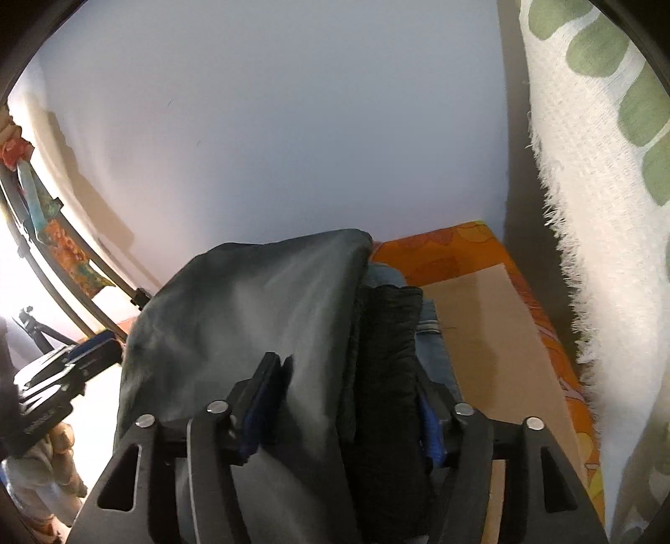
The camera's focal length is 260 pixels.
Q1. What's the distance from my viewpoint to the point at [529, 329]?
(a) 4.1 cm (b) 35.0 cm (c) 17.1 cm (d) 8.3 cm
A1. (c)

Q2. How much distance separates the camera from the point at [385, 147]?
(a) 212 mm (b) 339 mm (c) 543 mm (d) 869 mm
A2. (a)

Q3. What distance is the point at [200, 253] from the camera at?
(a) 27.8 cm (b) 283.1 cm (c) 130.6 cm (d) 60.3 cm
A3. (a)

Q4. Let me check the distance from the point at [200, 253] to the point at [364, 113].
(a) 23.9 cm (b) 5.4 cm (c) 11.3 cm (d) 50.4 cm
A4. (a)

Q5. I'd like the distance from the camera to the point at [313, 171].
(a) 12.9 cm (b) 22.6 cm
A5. (b)

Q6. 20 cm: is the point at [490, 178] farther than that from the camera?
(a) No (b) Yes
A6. (b)

